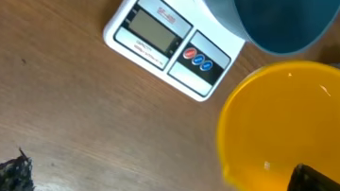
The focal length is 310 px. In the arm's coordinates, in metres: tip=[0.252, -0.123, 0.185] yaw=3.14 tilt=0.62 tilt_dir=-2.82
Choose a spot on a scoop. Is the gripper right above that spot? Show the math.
Scoop: pixel (306, 132)
Where the gripper would land: (29, 57)
Error right in the picture ≈ 0.074 m
Error up in the picture ≈ -0.004 m
Picture right, in the arm's axes = (cos(yaw), sin(yaw)) = (cos(3.14), sin(3.14)) = (-1.000, 0.002)
Picture up, in the arm's axes = (-sin(yaw), cos(yaw)) = (-0.002, -1.000)
Move = error right × picture right + error up × picture up = 0.074 × (-1.000, 0.002) + (-0.004) × (-0.002, -1.000) = (-0.074, 0.004) m
New position = tip + move = (0.252, -0.123) + (-0.074, 0.004) = (0.178, -0.119) m
Length of the move = √((-0.074)² + 0.004²) = 0.074 m
Lined up (within 0.02 m)? 0.074 ≥ 0.02, so no
